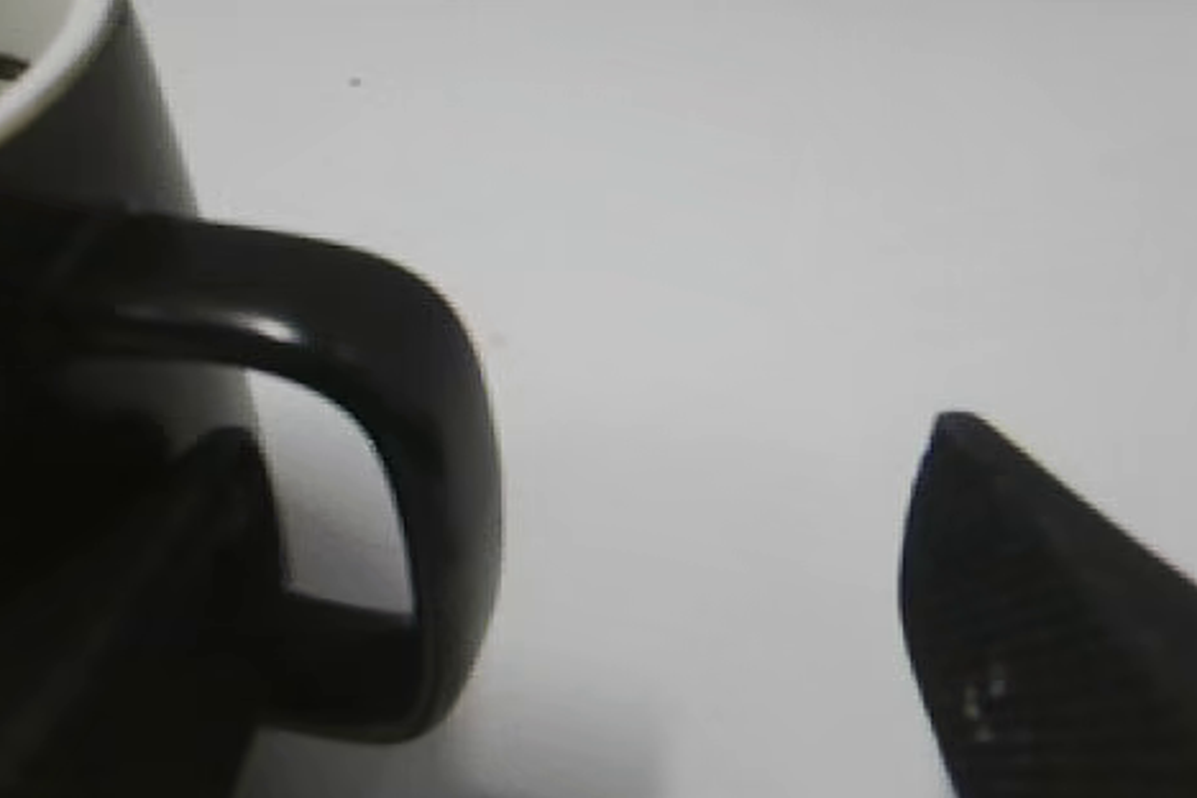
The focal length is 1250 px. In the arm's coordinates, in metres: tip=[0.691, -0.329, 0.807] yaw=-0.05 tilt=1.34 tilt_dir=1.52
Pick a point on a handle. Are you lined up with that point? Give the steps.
Handle: at (405, 469)
Going straight down, the gripper lands at: (596, 738)
Offset right in the image ≈ -0.014 m
Offset up in the image ≈ -0.015 m (as if seen from straight overhead; perspective puts the point's pixel above the landing spot)
Image right, in the arm's axes = (cos(yaw), sin(yaw)) = (cos(-0.05), sin(-0.05)) = (0.999, -0.050)
Image up, in the arm's axes = (-sin(yaw), cos(yaw)) = (0.050, 0.999)
Move = offset right · image right + offset up · image up = -0.014 · (0.999, -0.050) + (-0.015) · (0.050, 0.999) = (-0.015, -0.014) m
Target = tip + move = (0.691, -0.329) + (-0.015, -0.014) = (0.676, -0.343) m
Length of the move = √((-0.015)² + (-0.014)²) = 0.021 m
Lined up (within 0.02 m)? 0.021 ≥ 0.02, so no
